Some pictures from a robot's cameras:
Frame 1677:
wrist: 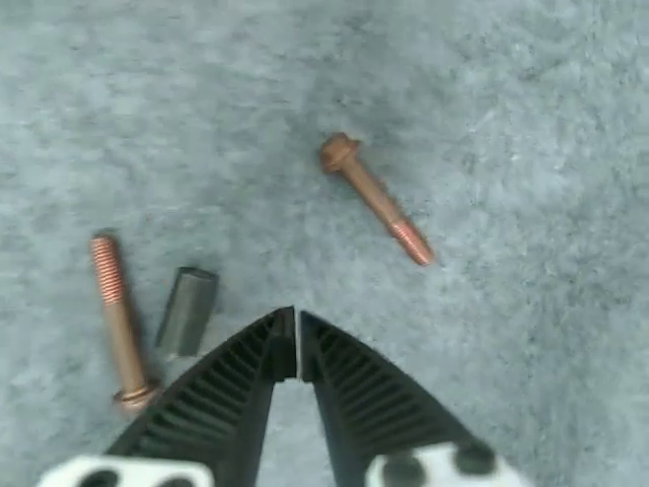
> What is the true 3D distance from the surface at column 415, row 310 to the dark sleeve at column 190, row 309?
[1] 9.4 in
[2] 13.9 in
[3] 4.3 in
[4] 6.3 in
[3]
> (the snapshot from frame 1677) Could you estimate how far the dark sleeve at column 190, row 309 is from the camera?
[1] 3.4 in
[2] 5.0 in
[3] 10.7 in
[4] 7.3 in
[4]
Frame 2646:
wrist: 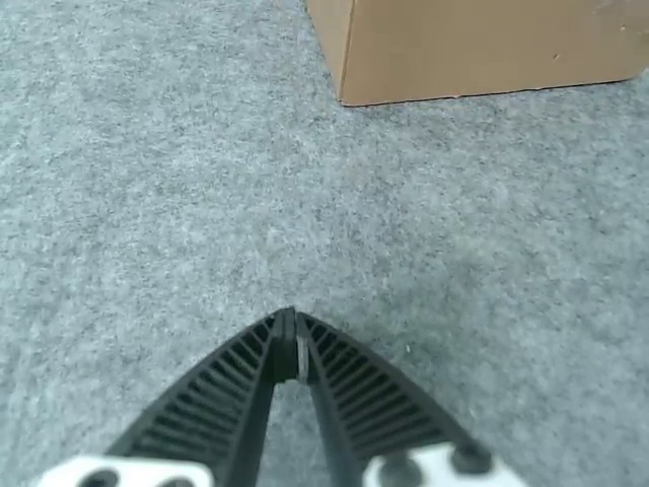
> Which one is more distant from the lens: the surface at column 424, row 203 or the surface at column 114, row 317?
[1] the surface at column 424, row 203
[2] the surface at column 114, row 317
[1]
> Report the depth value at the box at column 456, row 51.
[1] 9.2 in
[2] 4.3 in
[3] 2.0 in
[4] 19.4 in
[1]
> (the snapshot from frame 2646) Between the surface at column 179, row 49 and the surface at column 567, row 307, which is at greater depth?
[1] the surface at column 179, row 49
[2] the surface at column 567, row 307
[1]
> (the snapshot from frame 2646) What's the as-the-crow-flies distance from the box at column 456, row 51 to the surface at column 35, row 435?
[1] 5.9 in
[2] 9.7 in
[2]
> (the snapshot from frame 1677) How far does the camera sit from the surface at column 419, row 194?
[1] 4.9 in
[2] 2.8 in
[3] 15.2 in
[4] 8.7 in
[4]
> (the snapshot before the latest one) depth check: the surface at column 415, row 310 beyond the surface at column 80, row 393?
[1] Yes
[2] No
[1]
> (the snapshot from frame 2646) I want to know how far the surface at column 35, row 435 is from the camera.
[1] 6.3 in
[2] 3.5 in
[1]
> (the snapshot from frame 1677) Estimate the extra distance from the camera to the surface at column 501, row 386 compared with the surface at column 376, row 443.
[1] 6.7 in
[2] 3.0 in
[1]
